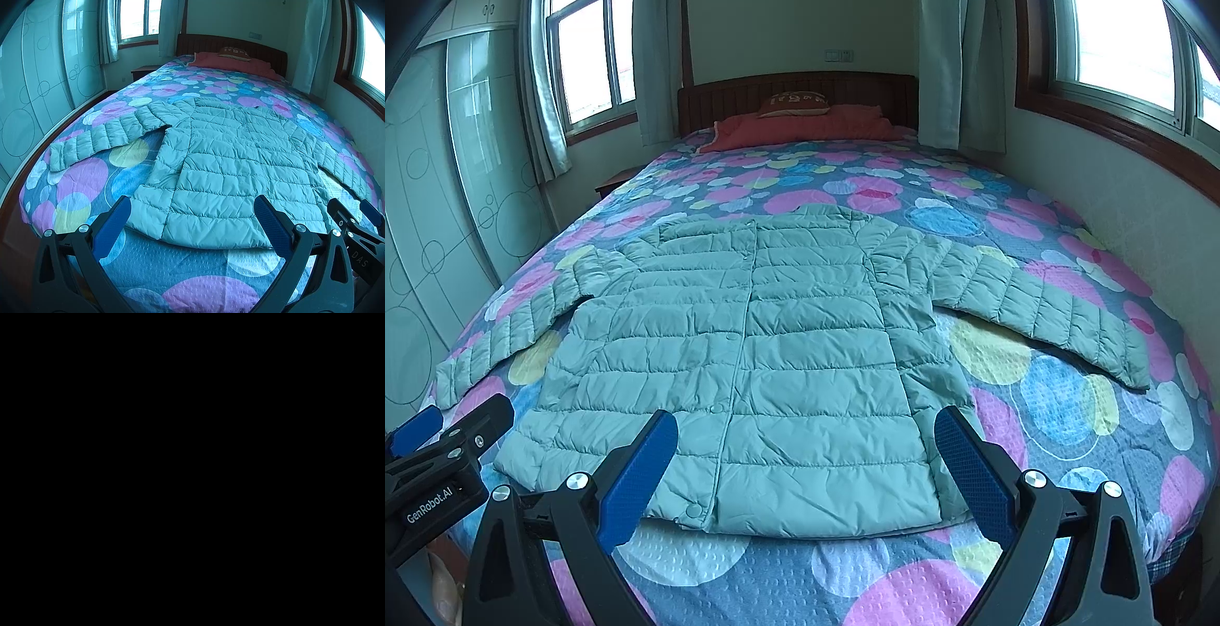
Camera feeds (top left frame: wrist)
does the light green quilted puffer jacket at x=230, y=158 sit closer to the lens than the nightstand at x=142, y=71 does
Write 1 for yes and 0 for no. 1
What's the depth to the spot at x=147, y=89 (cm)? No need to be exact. 68 centimetres
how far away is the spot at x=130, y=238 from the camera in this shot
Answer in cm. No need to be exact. 19 centimetres
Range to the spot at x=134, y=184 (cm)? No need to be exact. 28 centimetres
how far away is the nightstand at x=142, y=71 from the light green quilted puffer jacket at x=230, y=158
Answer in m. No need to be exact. 1.76 metres
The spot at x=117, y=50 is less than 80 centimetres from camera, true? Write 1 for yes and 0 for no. 0
